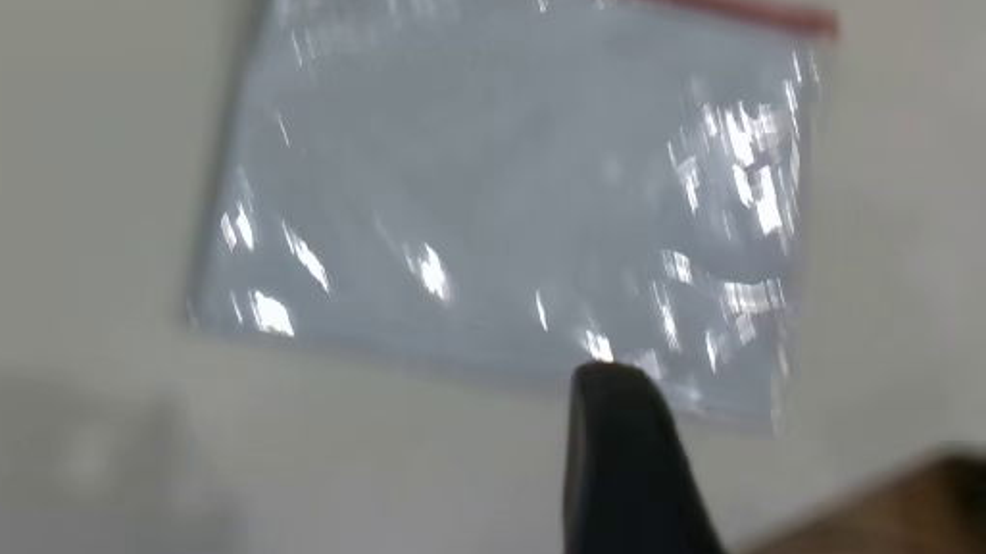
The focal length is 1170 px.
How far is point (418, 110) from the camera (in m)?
0.597
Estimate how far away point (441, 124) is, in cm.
60.0
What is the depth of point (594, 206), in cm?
61.9
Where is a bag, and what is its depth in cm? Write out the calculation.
Pixel: (508, 166)
Edge pixels: (227, 93), (805, 194)
Span in pixels = √((805 − 227)² + (194 − 93)²) = 587 px
True span ≈ 31.8 cm
Distance = focal length × true span ÷ span in pixels = 1170 × 31.8 ÷ 587 = 63.4 cm
